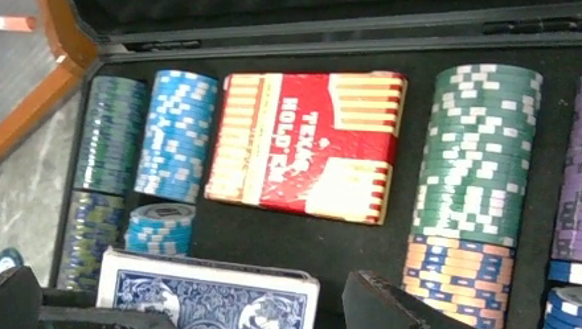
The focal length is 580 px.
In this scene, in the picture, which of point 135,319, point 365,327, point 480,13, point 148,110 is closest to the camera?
point 365,327

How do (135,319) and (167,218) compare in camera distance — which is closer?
(135,319)

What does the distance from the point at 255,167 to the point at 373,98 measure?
6.4cm

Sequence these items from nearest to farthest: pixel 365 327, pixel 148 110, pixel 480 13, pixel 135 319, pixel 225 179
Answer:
1. pixel 365 327
2. pixel 135 319
3. pixel 480 13
4. pixel 225 179
5. pixel 148 110

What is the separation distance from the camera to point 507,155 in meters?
0.224

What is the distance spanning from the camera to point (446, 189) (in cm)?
22.7

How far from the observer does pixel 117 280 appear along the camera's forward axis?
22.5 cm

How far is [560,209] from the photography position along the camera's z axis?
0.220m

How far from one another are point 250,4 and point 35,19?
231mm

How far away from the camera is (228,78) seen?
0.297m

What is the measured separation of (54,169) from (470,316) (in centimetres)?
34.2

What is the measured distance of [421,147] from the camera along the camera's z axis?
0.823 ft

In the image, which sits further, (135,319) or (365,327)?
(135,319)

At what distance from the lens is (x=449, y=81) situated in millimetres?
237

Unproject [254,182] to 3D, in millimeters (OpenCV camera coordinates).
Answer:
(-18, 9, 277)

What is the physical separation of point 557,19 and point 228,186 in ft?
0.505

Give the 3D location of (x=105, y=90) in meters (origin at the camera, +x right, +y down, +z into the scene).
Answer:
(-0.110, -0.044, 0.331)

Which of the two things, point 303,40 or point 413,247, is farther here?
point 303,40

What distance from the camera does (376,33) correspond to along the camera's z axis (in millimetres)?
274

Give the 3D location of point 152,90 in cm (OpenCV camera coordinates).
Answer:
(-8.2, -4.3, 33.4)

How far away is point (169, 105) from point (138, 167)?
5.0cm

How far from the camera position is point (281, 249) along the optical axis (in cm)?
27.4

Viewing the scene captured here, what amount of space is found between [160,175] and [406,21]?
0.457ft
